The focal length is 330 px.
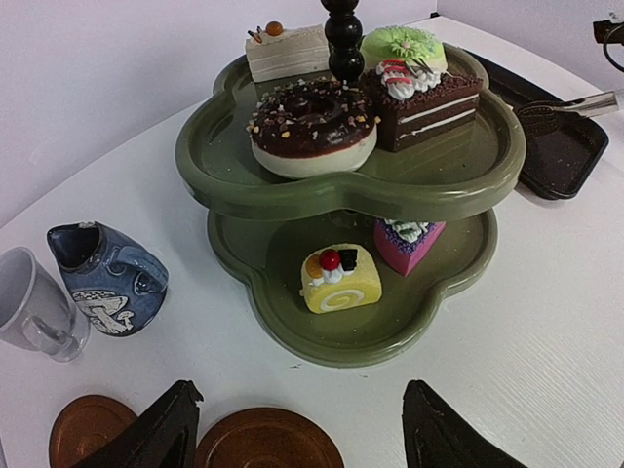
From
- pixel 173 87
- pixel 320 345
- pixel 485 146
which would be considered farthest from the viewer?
pixel 173 87

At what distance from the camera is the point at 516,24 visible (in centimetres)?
58.1

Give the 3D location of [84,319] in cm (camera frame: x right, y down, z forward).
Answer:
(-21.7, 9.0, 27.4)

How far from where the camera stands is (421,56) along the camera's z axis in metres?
0.20

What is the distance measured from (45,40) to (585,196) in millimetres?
732

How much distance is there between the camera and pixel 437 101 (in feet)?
0.54

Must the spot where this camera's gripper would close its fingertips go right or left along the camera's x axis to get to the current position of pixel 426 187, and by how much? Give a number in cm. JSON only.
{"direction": "right", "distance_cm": 5.5}

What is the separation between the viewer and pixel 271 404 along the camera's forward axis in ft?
0.73

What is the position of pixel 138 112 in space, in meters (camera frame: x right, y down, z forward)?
(-0.263, -0.187, 0.471)

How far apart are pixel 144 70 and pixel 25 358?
1.403 feet

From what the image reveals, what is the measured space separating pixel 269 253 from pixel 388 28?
8.67 inches

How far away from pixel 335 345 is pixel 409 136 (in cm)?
15.9

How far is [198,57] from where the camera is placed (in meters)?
0.47

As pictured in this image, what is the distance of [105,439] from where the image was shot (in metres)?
0.20

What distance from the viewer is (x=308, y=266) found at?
0.771 ft

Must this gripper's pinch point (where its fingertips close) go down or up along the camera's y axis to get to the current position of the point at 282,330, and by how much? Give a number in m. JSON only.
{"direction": "down", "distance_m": 0.025}

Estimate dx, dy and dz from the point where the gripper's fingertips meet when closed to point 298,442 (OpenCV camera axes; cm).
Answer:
(-0.2, 9.5, 10.5)

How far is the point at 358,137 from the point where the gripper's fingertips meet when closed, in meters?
0.12

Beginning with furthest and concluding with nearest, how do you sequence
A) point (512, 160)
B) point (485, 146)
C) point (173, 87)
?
point (173, 87) > point (485, 146) > point (512, 160)

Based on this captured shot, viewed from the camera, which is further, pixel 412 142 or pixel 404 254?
pixel 404 254

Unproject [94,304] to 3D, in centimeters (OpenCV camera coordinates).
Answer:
(-17.2, 6.3, 23.4)

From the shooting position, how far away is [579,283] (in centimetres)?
24.5

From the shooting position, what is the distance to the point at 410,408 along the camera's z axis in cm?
8.7

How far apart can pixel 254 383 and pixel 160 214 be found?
0.22 meters

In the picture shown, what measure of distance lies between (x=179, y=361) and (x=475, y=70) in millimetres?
334

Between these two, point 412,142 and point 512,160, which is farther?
point 412,142

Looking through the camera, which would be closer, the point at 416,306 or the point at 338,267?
the point at 338,267
